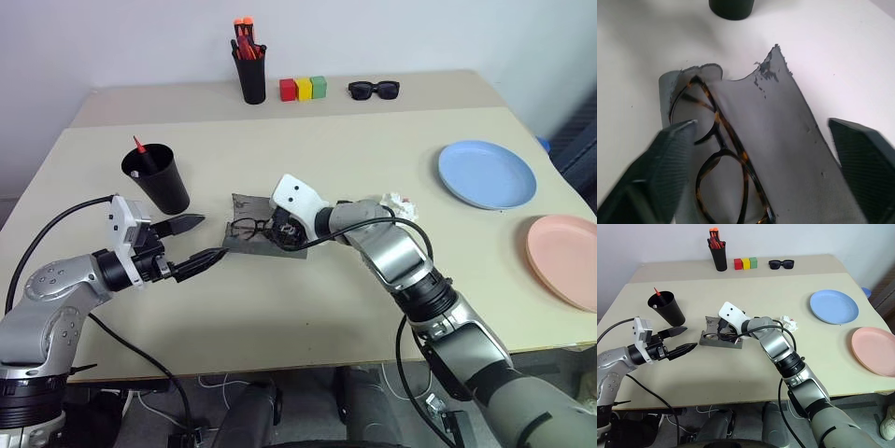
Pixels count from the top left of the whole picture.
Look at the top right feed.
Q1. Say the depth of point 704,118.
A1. 16.4cm

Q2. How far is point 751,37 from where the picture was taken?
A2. 23.3cm

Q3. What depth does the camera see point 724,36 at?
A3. 22.6cm

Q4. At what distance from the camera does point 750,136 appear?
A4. 16.2cm

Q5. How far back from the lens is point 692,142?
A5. 9.6cm

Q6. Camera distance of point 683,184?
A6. 8.0cm

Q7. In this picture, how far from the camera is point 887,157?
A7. 6.1cm

